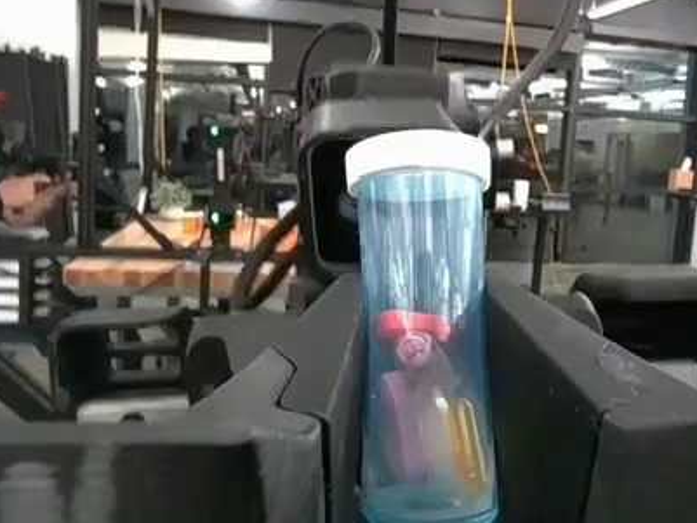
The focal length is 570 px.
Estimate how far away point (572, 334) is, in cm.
7.8
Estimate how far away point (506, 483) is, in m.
0.089
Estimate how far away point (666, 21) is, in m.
4.922
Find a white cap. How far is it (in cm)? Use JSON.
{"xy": [447, 150], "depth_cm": 9.1}
